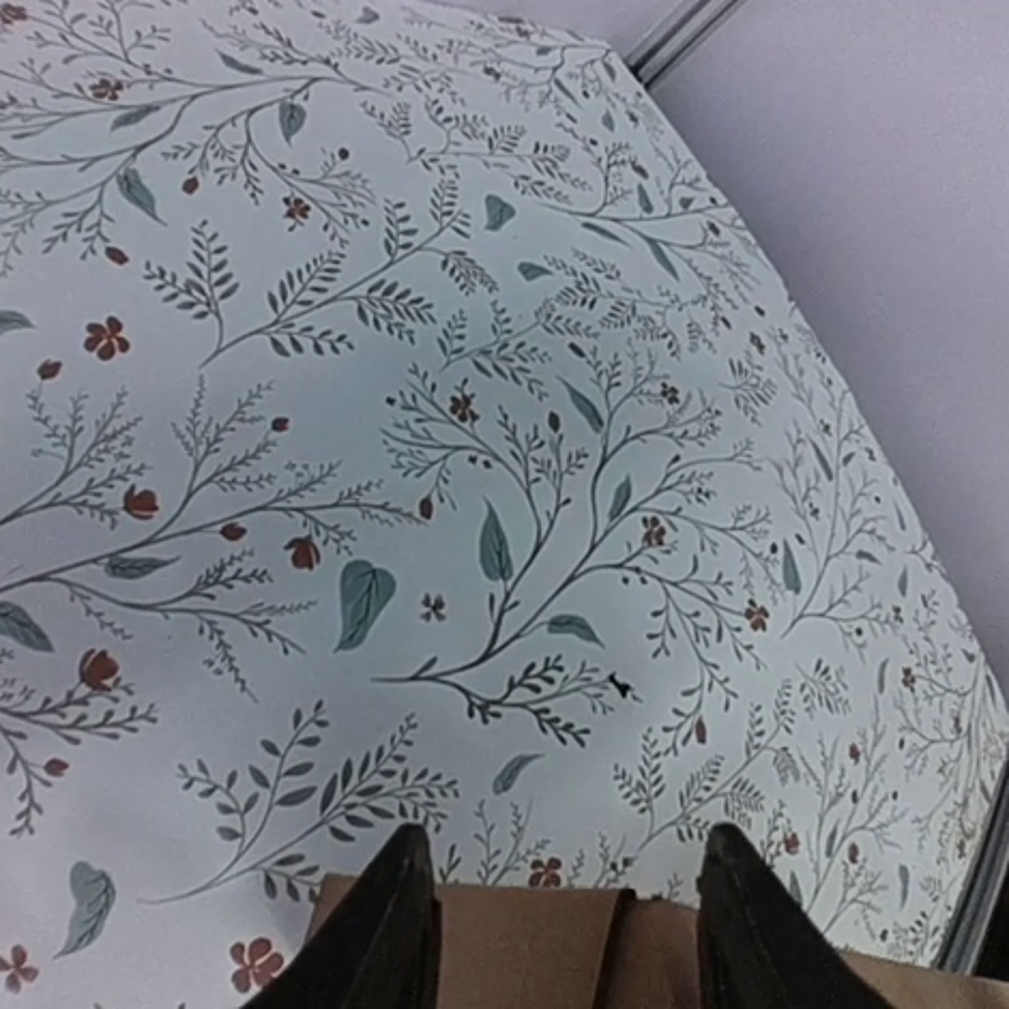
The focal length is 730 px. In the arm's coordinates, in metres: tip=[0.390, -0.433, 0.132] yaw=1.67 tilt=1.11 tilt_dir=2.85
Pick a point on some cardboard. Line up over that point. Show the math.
Cardboard: pixel (520, 945)
Spot straight below the gripper: (288, 852)
Offset right in the picture ≈ 0.012 m
Offset up in the picture ≈ -0.015 m
Picture right, in the arm's axes = (cos(yaw), sin(yaw)) = (cos(1.67), sin(1.67)) = (-0.099, 0.995)
Picture up, in the arm's axes = (-sin(yaw), cos(yaw)) = (-0.995, -0.099)
Move = offset right × picture right + offset up × picture up = 0.012 × (-0.099, 0.995) + (-0.015) × (-0.995, -0.099) = (0.014, 0.013) m
New position = tip + move = (0.390, -0.433) + (0.014, 0.013) = (0.404, -0.420) m
Distance to move = √(0.014² + 0.013²) = 0.019 m
Already lined up (within 0.02 m)? 0.019 < 0.02, so yes
